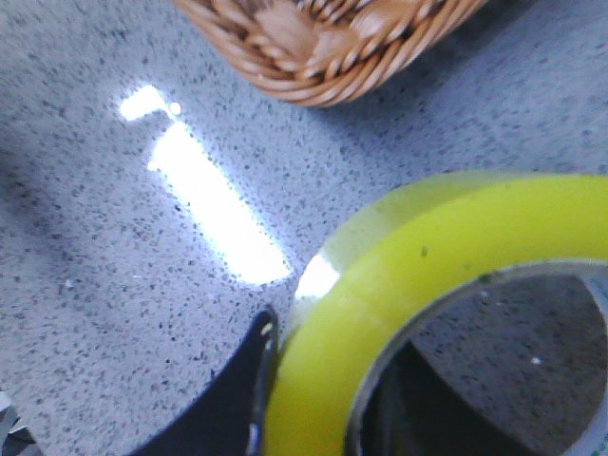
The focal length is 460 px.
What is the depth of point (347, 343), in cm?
7.6
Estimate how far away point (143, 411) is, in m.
0.211
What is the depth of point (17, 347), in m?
0.217
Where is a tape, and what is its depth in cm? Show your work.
Pixel: (442, 232)
Edge pixels: (274, 388), (570, 176)
Size in pixels = sqrt((570 - 274)^2 + (388 - 176)^2) = 364 px
True size: about 5.9 cm
Distance from the camera = focal length * true size / size in pixels = 460 * 5.9 / 364 = 7.5 cm
